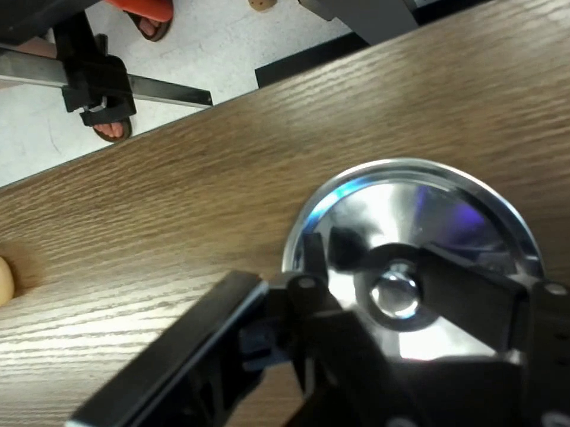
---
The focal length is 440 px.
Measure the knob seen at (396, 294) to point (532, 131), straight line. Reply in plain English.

As the crow flies, the knob seen at (396, 294) to point (532, 131) is 77 mm.

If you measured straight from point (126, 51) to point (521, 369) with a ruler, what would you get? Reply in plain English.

The estimated distance from point (521, 369) to point (126, 51) is 1230 mm.

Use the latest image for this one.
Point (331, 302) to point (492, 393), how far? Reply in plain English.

The segment joining point (331, 302) and point (492, 393) has a length of 47 mm.

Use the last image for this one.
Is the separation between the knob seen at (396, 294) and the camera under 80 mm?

No.

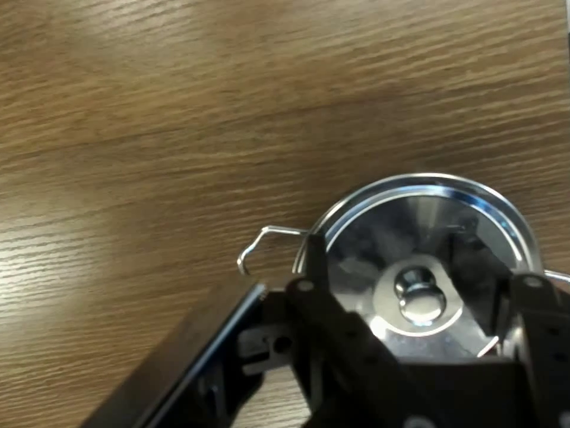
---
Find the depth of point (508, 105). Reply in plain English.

Point (508, 105) lies at roughly 178 mm from the camera.

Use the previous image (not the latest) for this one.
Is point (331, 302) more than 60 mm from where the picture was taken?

Yes.

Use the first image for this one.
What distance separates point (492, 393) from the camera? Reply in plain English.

The camera is separated from point (492, 393) by 81 mm.

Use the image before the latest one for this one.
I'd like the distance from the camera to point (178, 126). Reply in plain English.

The camera is separated from point (178, 126) by 210 mm.

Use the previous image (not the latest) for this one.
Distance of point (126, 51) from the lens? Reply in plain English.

The distance from the camera to point (126, 51) comes out to 1137 mm.

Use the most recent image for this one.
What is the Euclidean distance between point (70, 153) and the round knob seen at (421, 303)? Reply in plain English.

Going straight from point (70, 153) to the round knob seen at (421, 303) covers 175 mm.

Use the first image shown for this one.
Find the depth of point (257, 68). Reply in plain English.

Seen from the camera, point (257, 68) lies at a depth of 951 mm.

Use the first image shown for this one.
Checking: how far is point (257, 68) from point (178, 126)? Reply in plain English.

The actual distance between point (257, 68) and point (178, 126) is close to 789 mm.

